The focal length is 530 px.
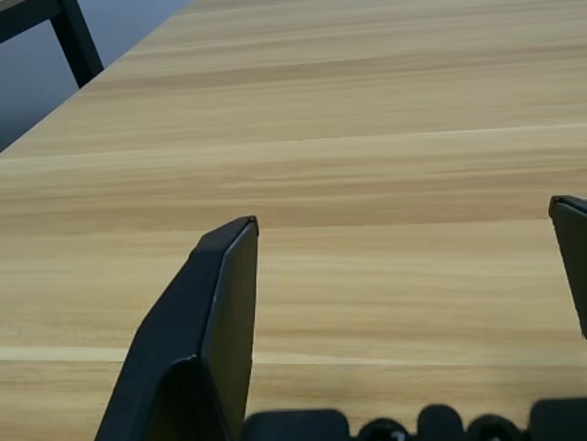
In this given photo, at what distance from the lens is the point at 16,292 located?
22.6cm

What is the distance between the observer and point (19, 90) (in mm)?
1147

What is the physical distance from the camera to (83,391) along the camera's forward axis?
17.7 centimetres

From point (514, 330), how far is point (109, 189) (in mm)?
213

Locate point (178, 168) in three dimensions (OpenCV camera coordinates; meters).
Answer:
(-0.062, -0.029, 0.289)

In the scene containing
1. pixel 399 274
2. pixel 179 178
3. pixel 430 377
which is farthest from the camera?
pixel 179 178

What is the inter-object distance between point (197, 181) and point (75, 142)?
0.378ft

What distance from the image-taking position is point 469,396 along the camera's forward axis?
0.143 metres

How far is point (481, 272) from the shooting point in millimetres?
180

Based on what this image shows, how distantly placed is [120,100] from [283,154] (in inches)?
6.74

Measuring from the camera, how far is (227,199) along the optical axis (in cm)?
25.3

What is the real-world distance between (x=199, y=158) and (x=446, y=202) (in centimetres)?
14.1

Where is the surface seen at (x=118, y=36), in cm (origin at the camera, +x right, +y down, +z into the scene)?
(-32.2, -34.1, 98.7)

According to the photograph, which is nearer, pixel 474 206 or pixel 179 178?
pixel 474 206

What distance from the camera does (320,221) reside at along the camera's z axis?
0.223 meters

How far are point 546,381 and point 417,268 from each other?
60 millimetres

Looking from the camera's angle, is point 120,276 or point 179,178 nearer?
point 120,276

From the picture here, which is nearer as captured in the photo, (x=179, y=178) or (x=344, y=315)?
(x=344, y=315)

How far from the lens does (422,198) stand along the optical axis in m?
0.222

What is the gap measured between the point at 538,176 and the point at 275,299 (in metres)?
0.125

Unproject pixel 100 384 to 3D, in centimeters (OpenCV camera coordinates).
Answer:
(-6.3, 5.3, 17.8)

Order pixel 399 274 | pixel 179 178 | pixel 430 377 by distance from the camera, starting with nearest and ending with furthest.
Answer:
pixel 430 377, pixel 399 274, pixel 179 178

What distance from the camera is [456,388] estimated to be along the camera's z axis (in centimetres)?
14.7
